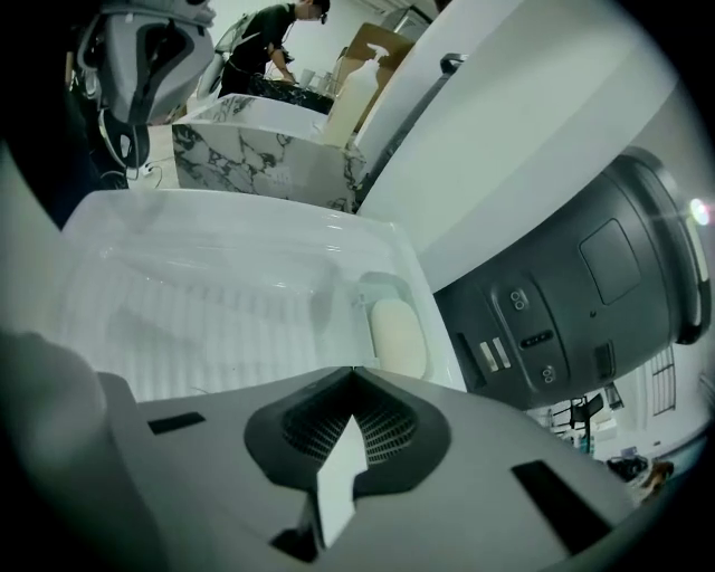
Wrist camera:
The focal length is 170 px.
> Between the surface at (x=210, y=305) and the surface at (x=441, y=277), what's closest to the camera?
The surface at (x=210, y=305)
> Let me know the depth of the surface at (x=468, y=359). Roughly is fine. Say it as you would aloud.
Forty-five centimetres
> Now find how far the surface at (x=241, y=250) is from the surface at (x=240, y=187). Roughly is fine. Say it as you would aloud.
Thirty-two centimetres
> Can you tell how far the surface at (x=498, y=263) is from the camera? Roughly is fine. Say it as you would aloud.
Thirty-six centimetres
> depth of the surface at (x=420, y=297)
Roughly is fine. Say it as you would aloud.
Twenty-one centimetres
